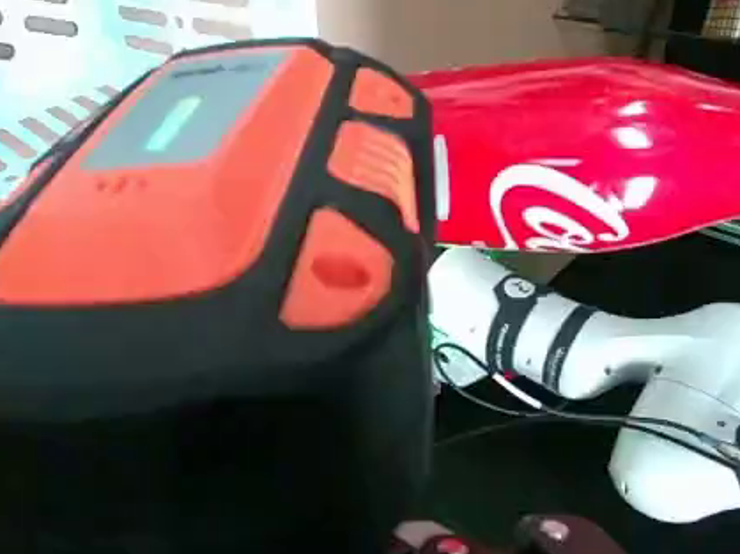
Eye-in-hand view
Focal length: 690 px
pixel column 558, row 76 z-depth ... 148 mm
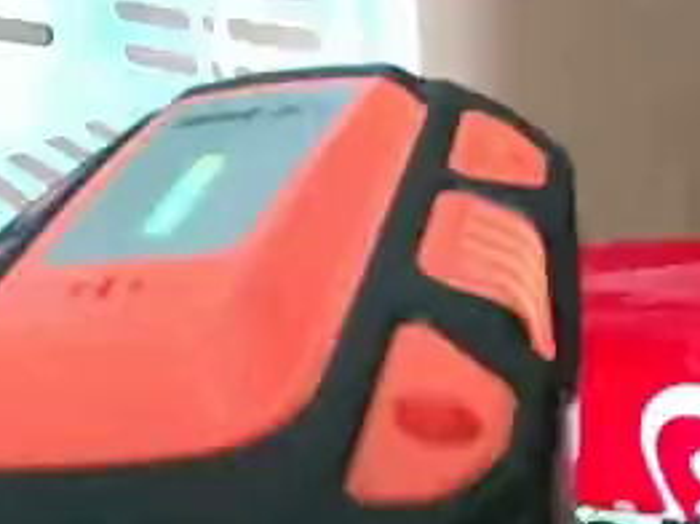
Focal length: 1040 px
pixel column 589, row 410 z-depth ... 144 mm
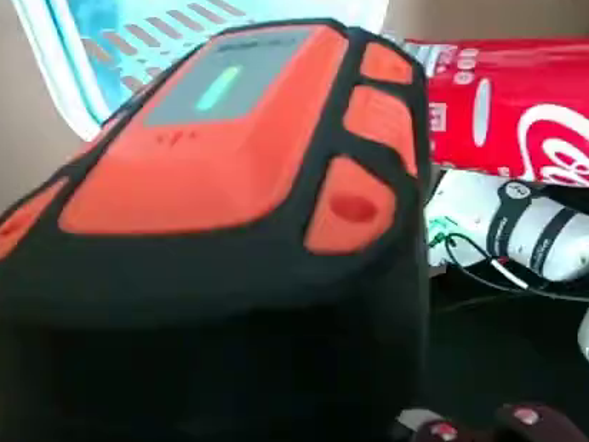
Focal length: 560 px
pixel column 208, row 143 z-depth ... 81 mm
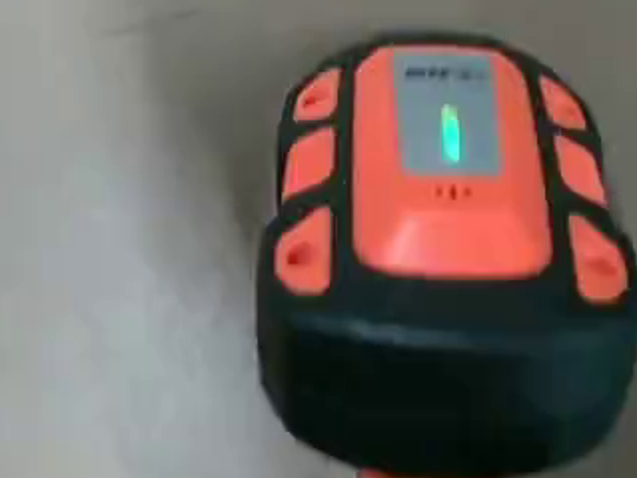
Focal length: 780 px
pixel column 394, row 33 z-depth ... 197 mm
